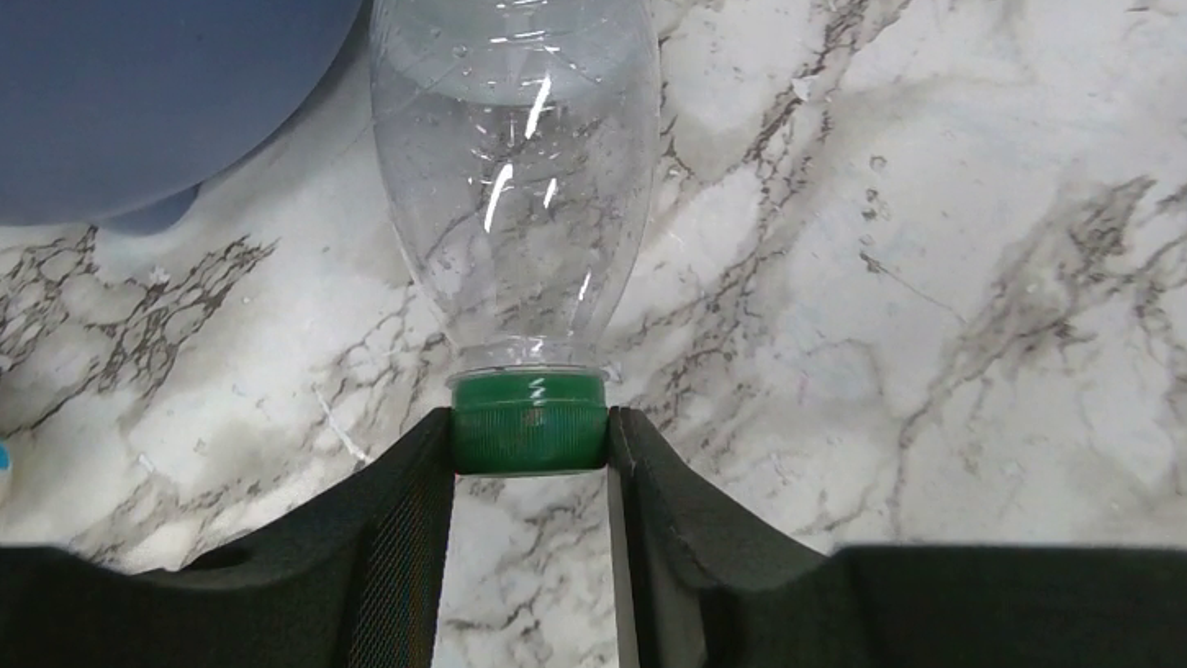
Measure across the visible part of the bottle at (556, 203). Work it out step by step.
True size ≈ 5.4 cm
Opposite edges: (390, 203), (647, 203)
Apparent size = 647 − 390 = 257 px
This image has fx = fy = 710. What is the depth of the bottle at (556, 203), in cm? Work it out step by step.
Depth = focal length × true size ÷ apparent size = 710 × 5.4 ÷ 257 = 14.9 cm
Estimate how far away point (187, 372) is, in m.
0.225
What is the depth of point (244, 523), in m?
0.221
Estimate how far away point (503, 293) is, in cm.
13.7
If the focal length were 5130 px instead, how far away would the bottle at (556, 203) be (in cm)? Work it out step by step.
Depth = focal length × true size ÷ apparent size = 5130 × 5.4 ÷ 257 = 107.8 cm
